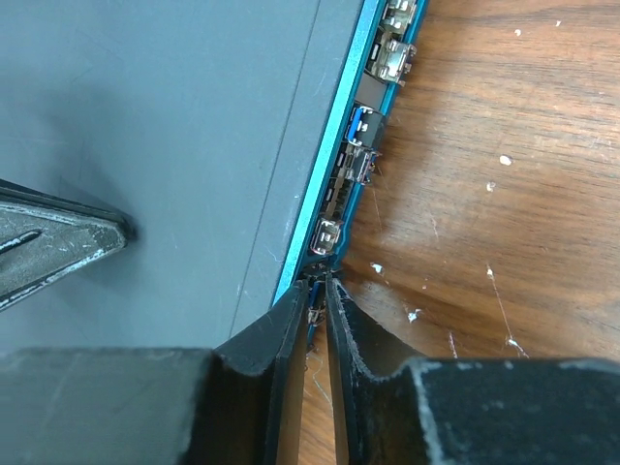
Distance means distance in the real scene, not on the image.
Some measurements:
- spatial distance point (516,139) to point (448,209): 0.03m
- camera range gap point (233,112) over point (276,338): 0.06m
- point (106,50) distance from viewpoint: 0.19m
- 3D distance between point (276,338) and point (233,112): 0.10m
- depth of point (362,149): 0.15m
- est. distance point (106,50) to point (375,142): 0.15m
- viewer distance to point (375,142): 0.14m
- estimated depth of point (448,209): 0.15m
